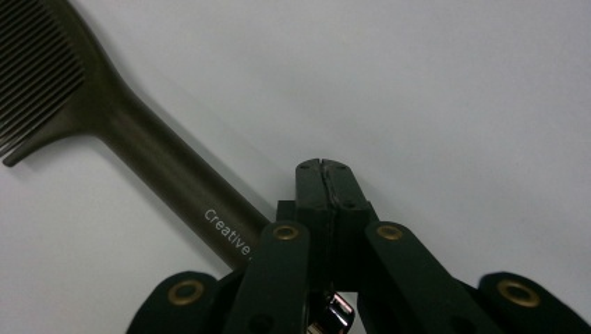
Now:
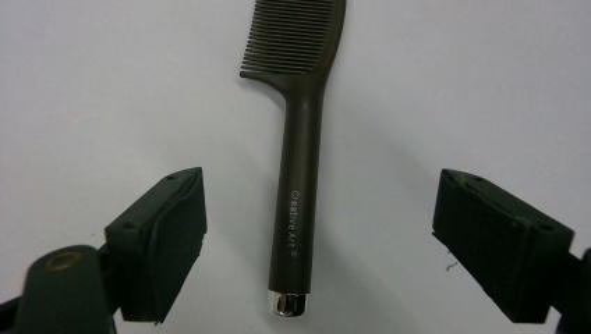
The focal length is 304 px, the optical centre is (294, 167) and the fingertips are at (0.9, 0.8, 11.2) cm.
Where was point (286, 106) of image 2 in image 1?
[100, 139]
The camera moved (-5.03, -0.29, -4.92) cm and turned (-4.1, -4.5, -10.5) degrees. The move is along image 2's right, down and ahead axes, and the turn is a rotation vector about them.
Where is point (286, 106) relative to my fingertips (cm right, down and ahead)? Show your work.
In image 1: (100, 139)
Lens distortion: small
With the camera's turn undone = (100, 139) rotated by (4.1, 4.5, 10.5) degrees = (140, 87)
Parallax in x = 140 − 286 = -146 px
Pixels from centre = 140 − 294 = -154 px
Depth = (focal length × move right − pixels from centre × move ahead) ÷ parallax = (304 × (-5.03) − (-154) × (-4.92)) ÷ (-146) = (-1529.12 − 757.68) ÷ (-146) = -2286.8 ÷ (-146) = 15.7 cm
Right of the camera = (x − centre x) × depth ÷ focal length = (286 − 294) × 15.7 ÷ 304 = -0.4 cm
Down from the camera = (y − centre y) × depth ÷ focal length = (106 − 167) × 15.7 ÷ 304 = -3.2 cm
Offset = (right, down, depth) − fingertips = (-0.4, -3.2, 15.7) − (0.9, 0.8, 11.2) = (-1.3, -4.0, 4.5) cm
Between the fingers? no
